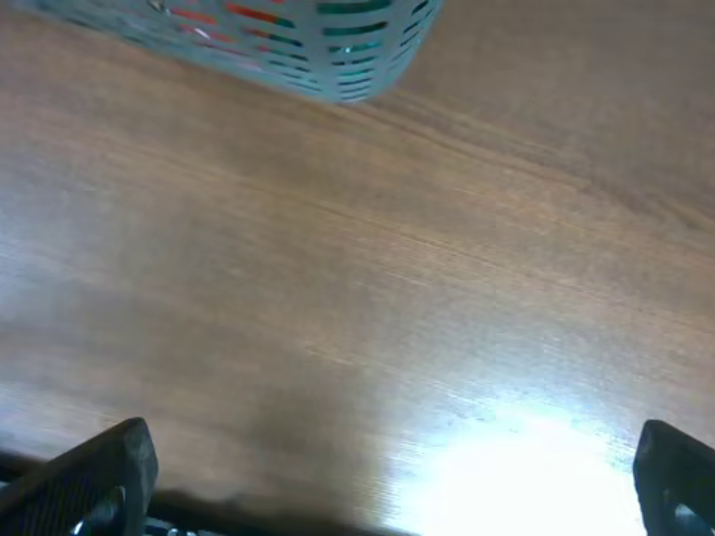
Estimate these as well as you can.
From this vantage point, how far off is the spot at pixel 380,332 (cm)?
About 37.1 centimeters.
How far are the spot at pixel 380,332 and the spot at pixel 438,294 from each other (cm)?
About 5.3 centimeters.
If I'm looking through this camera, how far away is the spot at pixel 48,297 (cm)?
About 37.8 centimeters.
